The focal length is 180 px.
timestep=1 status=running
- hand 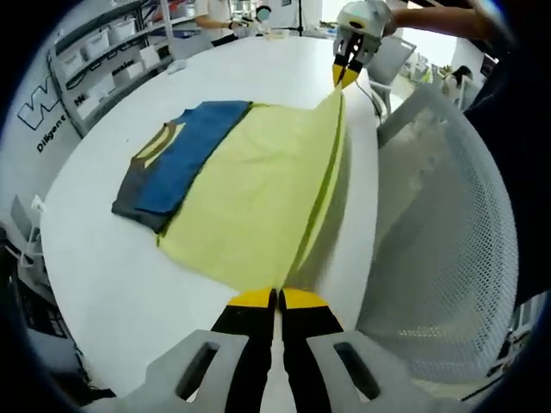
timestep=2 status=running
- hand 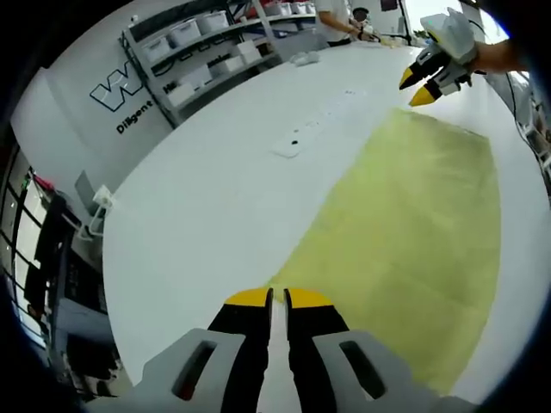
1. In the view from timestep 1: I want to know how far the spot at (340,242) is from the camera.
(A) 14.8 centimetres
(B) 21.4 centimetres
B
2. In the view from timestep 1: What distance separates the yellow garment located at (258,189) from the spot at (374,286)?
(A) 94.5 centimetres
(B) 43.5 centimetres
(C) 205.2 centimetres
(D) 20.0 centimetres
D
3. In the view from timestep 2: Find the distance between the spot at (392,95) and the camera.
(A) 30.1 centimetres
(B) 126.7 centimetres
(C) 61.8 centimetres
A
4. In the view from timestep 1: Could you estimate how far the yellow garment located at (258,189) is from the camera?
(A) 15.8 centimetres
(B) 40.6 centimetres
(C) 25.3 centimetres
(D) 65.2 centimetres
C
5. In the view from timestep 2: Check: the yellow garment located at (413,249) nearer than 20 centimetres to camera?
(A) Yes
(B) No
A
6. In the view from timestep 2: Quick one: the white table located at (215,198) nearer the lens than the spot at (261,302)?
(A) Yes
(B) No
B
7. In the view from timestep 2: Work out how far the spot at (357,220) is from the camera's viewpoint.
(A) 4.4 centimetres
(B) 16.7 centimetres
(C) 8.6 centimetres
B
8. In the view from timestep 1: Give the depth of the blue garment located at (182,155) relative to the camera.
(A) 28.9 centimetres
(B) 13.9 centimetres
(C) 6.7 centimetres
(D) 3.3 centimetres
A
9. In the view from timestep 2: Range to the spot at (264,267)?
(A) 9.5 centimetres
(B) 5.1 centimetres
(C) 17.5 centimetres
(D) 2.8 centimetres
C
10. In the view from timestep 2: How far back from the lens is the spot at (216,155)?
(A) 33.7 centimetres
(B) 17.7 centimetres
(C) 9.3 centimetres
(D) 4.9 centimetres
A
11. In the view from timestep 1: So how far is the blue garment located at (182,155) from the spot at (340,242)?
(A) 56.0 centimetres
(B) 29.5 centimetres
B
